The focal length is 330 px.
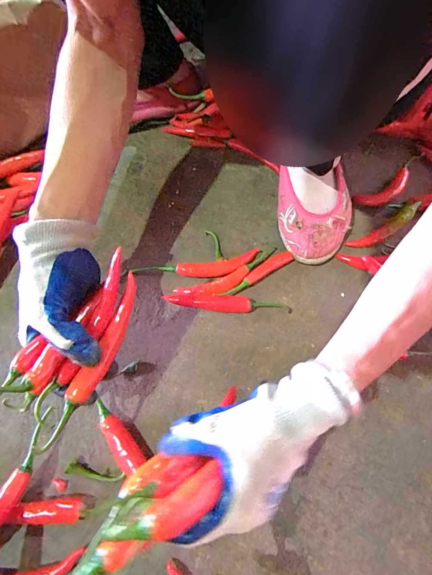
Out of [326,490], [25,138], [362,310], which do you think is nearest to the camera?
[362,310]

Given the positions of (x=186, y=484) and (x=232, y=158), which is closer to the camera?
(x=186, y=484)

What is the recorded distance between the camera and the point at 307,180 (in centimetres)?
43.0

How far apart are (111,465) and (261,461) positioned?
0.190 metres

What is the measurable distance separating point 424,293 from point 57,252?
308mm

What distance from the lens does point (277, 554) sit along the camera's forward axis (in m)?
0.290

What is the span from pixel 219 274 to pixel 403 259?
8.18 inches

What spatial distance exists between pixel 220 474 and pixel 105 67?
35.9 centimetres

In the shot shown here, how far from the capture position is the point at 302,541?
0.962 feet

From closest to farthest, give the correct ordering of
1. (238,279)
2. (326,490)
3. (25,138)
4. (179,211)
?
1. (326,490)
2. (238,279)
3. (179,211)
4. (25,138)

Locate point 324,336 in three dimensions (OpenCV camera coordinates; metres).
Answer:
(0.129, 0.058, 0.389)

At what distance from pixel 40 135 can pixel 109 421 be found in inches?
17.85

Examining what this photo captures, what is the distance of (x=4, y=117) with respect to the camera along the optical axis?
0.492m

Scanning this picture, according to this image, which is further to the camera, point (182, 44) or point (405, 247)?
point (182, 44)

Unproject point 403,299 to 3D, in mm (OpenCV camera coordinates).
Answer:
(147, 9, 256)

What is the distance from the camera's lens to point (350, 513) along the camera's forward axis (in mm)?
302

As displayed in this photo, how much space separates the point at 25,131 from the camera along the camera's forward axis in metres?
0.520

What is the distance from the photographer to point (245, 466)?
0.212 m

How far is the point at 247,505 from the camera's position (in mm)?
208

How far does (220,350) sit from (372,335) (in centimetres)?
18.0

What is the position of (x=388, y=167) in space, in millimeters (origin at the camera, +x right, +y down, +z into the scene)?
(261, -180, 504)

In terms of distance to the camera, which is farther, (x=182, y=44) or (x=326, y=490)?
(x=182, y=44)

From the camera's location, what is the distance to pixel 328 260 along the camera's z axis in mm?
430
